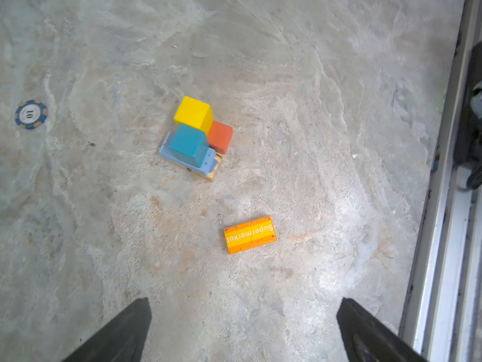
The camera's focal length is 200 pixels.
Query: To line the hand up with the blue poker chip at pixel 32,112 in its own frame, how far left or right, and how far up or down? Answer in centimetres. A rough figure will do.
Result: 29 left, 6 up
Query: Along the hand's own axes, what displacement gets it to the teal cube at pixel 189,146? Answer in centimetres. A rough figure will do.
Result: 6 left, 3 up, 15 forward
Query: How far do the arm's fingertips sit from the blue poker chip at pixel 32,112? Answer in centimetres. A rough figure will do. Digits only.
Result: 38
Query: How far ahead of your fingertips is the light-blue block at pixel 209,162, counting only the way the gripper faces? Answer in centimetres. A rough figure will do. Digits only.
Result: 17
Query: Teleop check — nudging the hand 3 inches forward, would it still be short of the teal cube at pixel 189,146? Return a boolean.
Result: true
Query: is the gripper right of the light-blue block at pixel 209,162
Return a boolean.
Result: true
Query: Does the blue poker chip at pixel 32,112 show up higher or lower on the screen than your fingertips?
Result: higher
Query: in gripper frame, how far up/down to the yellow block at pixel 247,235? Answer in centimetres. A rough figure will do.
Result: 6 down
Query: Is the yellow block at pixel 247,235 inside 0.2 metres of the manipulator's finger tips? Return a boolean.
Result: true
